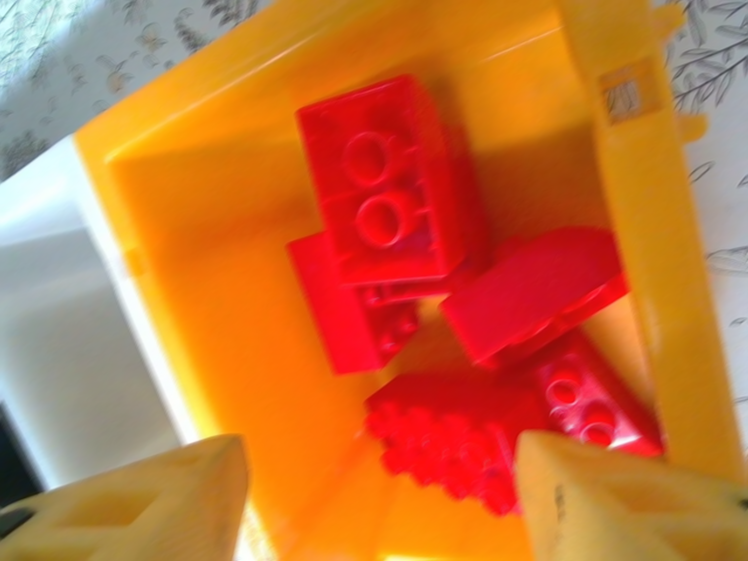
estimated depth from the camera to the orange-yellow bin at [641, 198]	0.07 metres
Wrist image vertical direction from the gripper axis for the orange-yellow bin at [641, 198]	up
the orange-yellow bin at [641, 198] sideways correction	right: 0.04 metres
